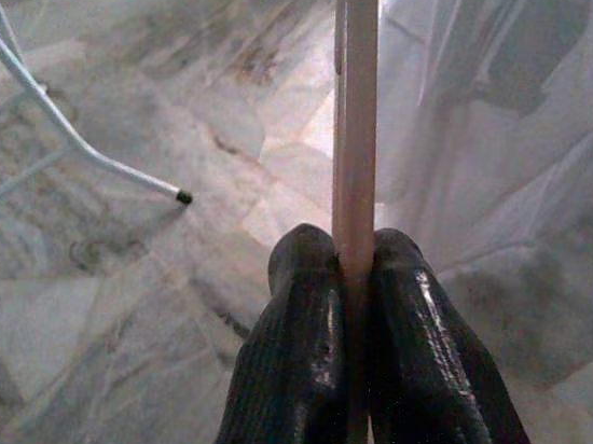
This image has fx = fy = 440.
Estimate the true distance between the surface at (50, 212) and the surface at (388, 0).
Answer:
Between the surface at (50, 212) and the surface at (388, 0), the distance is 850 millimeters.
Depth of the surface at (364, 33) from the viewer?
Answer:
The camera is separated from the surface at (364, 33) by 84 millimeters.
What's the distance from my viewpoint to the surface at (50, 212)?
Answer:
The distance from the camera to the surface at (50, 212) is 954 millimeters.
